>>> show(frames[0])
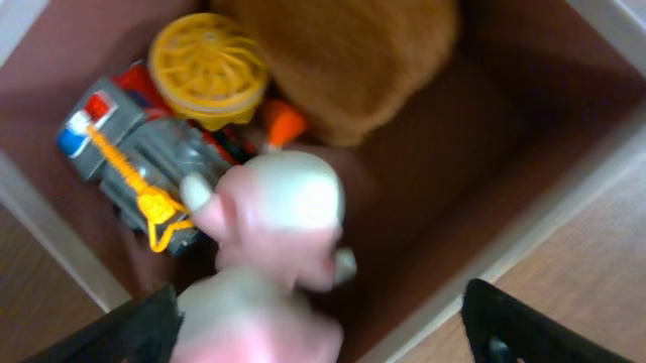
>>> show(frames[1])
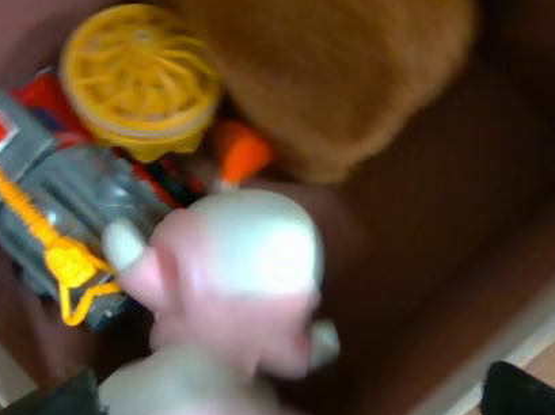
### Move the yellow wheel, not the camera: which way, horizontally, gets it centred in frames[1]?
right

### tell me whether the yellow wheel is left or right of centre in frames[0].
left

